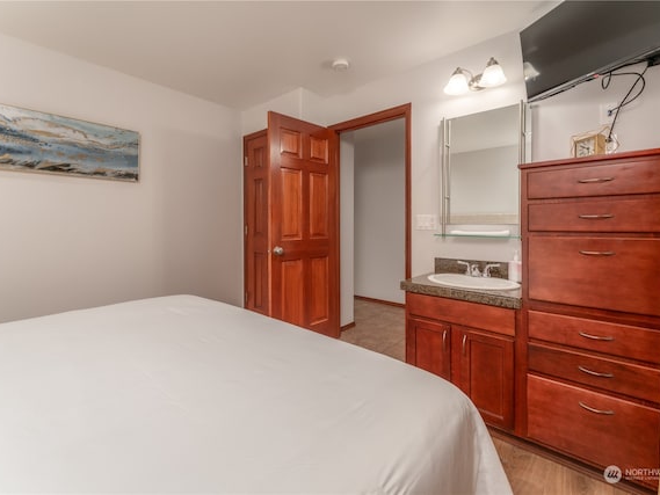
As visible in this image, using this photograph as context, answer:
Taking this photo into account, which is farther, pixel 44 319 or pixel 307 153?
pixel 307 153

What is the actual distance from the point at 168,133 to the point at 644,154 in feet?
11.1

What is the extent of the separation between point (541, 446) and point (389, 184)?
374 cm

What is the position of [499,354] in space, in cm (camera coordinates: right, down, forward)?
(93, 59, 178)

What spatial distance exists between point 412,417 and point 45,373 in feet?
3.53

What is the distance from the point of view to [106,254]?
262 centimetres

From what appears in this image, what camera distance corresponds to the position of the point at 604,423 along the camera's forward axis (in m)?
1.48

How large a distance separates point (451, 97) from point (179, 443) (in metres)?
2.68

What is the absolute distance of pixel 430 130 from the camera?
2556 millimetres

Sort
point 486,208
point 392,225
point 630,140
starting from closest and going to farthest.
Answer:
1. point 630,140
2. point 486,208
3. point 392,225

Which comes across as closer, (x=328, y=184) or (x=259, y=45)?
(x=259, y=45)

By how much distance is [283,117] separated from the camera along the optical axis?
2.71 meters

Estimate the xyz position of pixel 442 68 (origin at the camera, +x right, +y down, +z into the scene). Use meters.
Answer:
(0.87, -1.39, 2.50)

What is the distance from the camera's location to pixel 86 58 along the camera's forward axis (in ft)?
8.04

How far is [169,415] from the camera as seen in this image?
2.41ft

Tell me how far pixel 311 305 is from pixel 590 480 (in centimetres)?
215

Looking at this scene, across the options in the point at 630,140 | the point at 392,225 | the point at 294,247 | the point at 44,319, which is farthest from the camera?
the point at 392,225

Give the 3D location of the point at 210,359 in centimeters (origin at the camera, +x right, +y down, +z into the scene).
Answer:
(-40, 37, 104)

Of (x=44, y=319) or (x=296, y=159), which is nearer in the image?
(x=44, y=319)

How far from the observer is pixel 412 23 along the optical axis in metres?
2.09

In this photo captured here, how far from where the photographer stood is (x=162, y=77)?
278cm

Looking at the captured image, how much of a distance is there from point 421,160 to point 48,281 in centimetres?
306

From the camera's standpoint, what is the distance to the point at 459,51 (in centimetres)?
242
